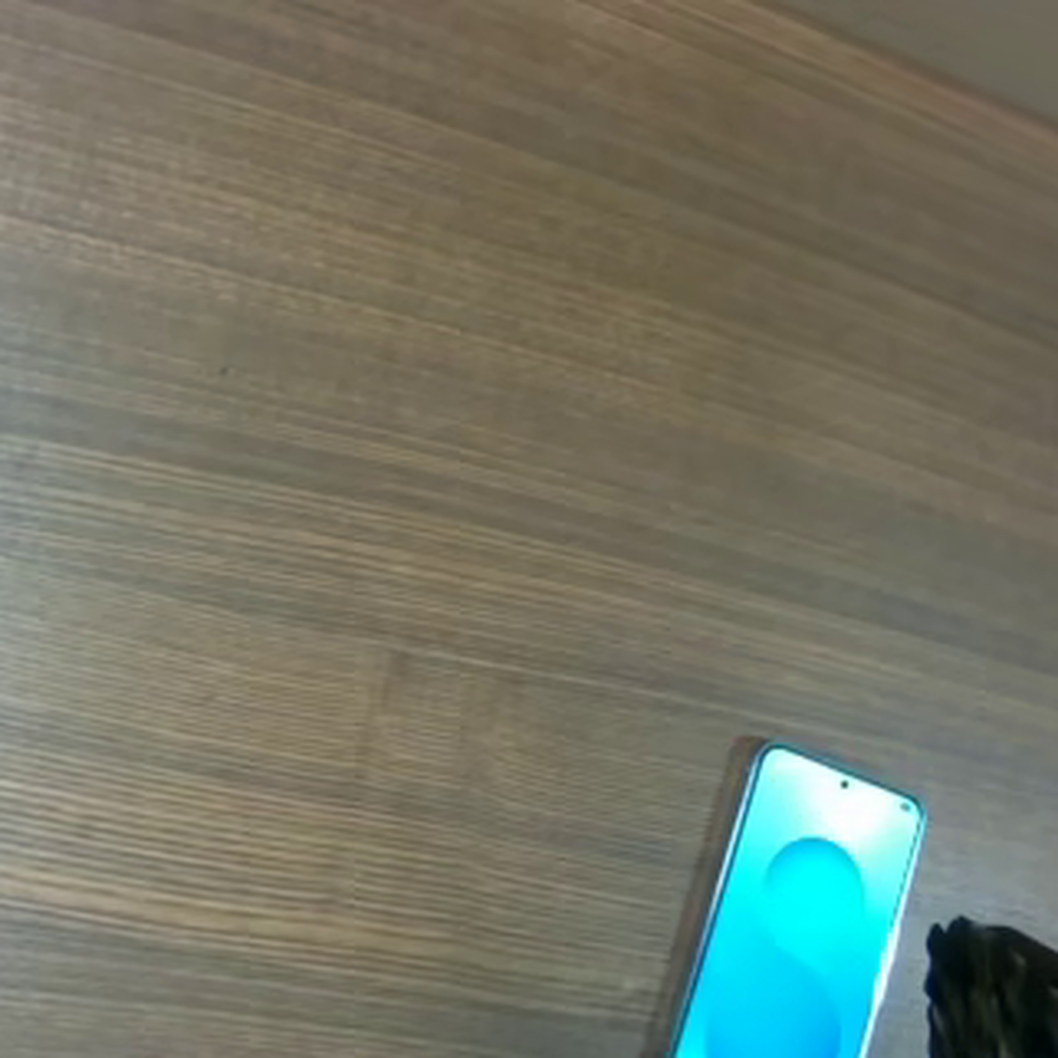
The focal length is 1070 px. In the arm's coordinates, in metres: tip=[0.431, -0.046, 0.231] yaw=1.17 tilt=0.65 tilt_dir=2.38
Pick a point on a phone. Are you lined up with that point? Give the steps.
Phone: pixel (806, 898)
Where the gripper would land if lowered vertically: (251, 815)
Error right in the image ≈ 0.189 m
Error up in the image ≈ -0.031 m
Image right, in the arm's axes = (cos(yaw), sin(yaw)) = (cos(1.17), sin(1.17)) = (0.390, 0.921)
Image up, in the arm's axes = (-sin(yaw), cos(yaw)) = (-0.921, 0.390)
Move = error right × image right + error up × image up = 0.189 × (0.390, 0.921) + (-0.031) × (-0.921, 0.390) = (0.102, 0.162) m
Target = tip + move = (0.431, -0.046) + (0.102, 0.162) = (0.533, 0.116) m
Distance to move = √(0.102² + 0.162²) = 0.191 m
Lined up (within 0.02 m)? 0.191 ≥ 0.02, so no
